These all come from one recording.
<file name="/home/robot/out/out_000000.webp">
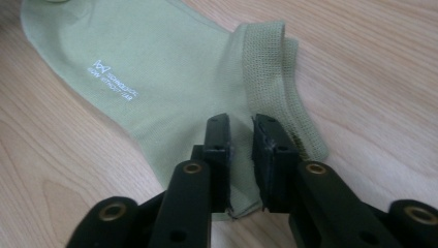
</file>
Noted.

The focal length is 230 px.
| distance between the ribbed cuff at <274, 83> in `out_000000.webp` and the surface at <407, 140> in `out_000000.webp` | 7.2 cm |
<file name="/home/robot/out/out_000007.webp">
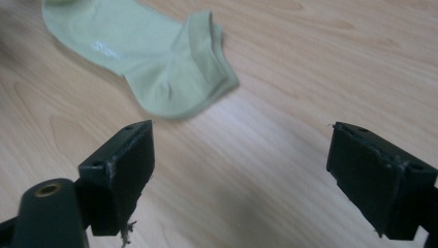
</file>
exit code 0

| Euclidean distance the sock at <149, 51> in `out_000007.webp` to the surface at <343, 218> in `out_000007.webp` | 19.7 cm |
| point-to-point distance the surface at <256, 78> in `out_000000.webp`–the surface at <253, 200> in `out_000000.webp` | 5.0 cm |
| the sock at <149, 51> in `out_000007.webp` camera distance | 20.4 cm |
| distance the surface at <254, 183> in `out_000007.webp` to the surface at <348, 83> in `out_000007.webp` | 11.0 cm |
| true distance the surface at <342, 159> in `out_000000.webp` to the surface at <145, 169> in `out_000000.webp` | 9.9 cm |
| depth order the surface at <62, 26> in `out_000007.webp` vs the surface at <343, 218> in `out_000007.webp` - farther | the surface at <62, 26> in `out_000007.webp` |
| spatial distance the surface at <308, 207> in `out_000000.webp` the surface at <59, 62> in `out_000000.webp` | 15.3 cm |
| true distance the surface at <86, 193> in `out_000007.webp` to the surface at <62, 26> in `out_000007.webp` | 23.9 cm |
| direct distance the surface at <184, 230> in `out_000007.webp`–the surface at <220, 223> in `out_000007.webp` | 2.2 cm |
